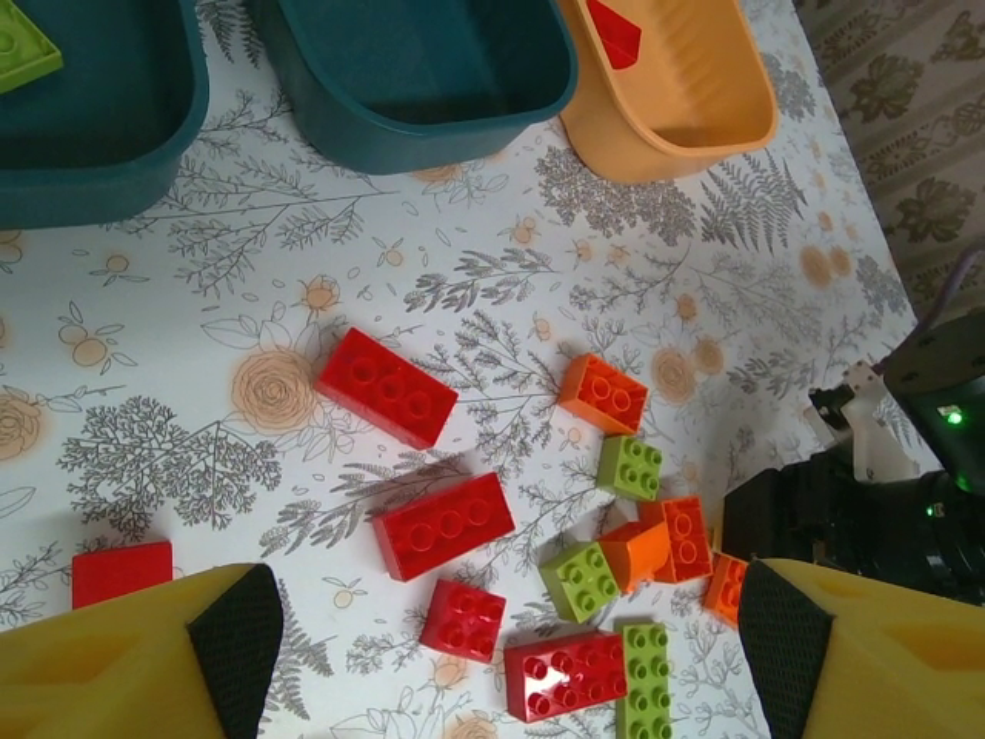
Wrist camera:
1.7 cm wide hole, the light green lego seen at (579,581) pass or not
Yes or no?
no
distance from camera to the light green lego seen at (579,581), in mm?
317 mm
